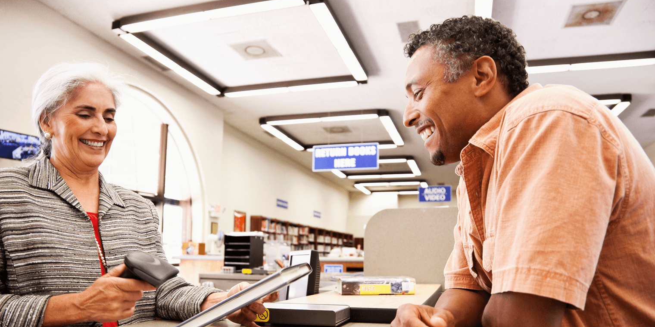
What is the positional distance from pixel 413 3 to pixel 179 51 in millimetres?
3078

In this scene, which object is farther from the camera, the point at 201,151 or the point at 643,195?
the point at 201,151

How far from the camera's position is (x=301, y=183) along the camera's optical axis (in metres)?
13.3

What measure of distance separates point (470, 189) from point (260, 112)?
7876 millimetres

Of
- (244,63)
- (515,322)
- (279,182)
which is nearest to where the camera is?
(515,322)

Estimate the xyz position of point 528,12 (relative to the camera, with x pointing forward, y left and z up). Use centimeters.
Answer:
(482, -216, 163)

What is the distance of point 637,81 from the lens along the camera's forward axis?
261 inches

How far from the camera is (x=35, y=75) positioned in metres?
4.70

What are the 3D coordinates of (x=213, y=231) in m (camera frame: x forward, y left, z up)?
(8.06, 2.02, -1.21)

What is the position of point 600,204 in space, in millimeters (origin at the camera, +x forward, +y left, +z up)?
(619, -376, -56)

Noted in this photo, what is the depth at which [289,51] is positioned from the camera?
581 cm

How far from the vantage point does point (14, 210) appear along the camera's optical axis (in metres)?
1.20

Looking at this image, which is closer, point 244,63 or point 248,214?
point 244,63

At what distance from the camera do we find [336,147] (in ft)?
24.9

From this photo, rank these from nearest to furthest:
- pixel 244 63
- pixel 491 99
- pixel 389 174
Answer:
pixel 491 99
pixel 244 63
pixel 389 174

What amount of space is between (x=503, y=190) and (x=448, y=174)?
44.7ft

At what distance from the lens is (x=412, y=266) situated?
2504 millimetres

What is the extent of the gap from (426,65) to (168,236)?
7.07m

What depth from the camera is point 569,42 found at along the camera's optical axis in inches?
215

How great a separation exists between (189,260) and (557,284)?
6119 mm

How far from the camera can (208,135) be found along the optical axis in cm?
797

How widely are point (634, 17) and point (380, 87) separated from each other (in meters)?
3.37

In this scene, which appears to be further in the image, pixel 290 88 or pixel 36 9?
pixel 290 88
